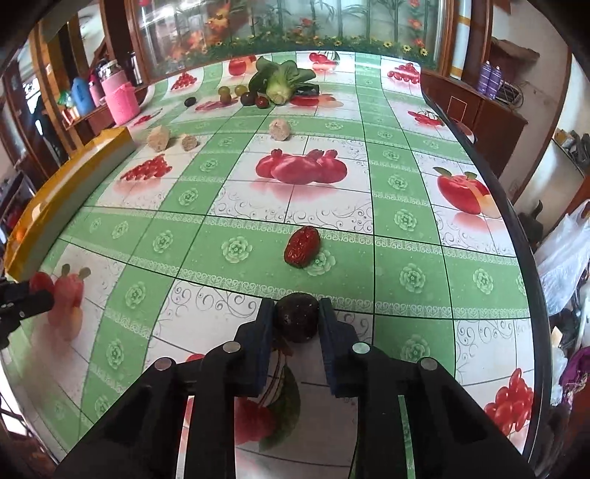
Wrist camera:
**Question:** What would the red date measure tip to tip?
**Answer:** Estimated 3.0 centimetres.

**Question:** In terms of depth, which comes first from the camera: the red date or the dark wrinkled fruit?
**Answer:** The dark wrinkled fruit.

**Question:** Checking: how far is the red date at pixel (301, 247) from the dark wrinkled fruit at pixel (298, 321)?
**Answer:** ~5.0 centimetres

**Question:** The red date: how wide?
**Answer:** Somewhere near 2.1 centimetres.

